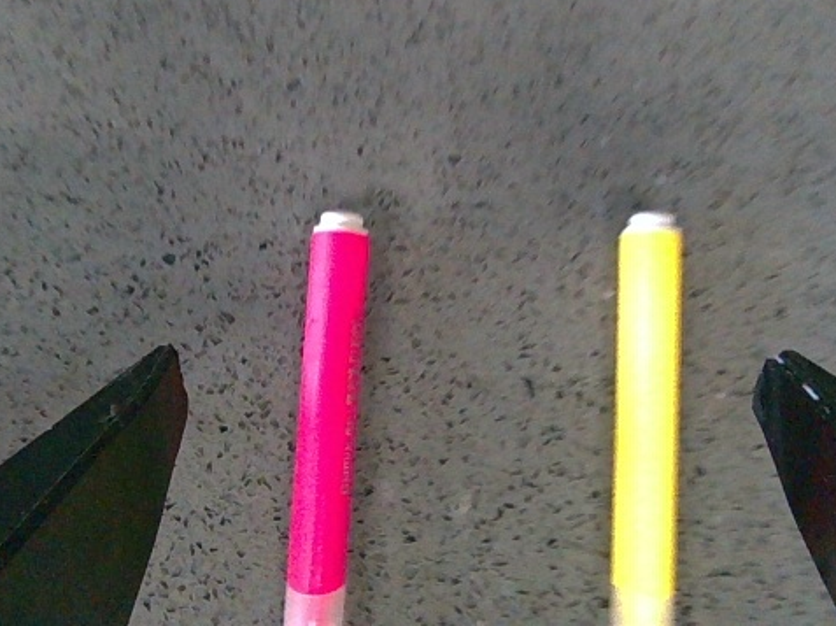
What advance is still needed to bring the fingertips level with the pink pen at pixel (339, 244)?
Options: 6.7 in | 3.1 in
3.1 in
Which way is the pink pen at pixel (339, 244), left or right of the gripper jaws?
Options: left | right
left
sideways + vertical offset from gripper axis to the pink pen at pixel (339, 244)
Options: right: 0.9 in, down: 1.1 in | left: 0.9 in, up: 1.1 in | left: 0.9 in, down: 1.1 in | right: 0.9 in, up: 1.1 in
left: 0.9 in, down: 1.1 in
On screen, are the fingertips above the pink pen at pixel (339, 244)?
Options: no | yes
no
